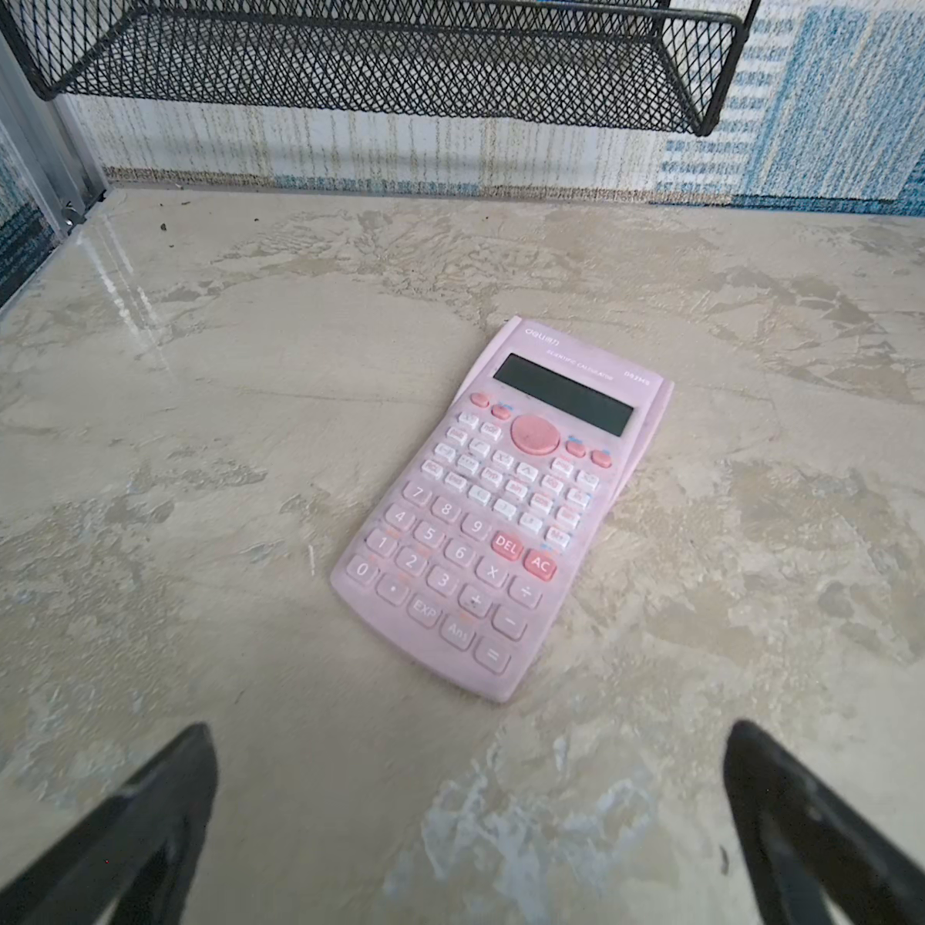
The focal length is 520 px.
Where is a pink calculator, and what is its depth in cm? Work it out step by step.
Location: (459, 566)
Edges: (415, 454), (589, 546)
Size in the image = sqrt((589 - 415)^2 + (546 - 454)^2) = 197 px
Actual size: about 7.5 cm
Depth = focal length * actual size / size in the image = 520 * 7.5 / 197 = 19.8 cm
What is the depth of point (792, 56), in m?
0.334
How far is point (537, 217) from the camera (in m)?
0.348
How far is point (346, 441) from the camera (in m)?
0.224
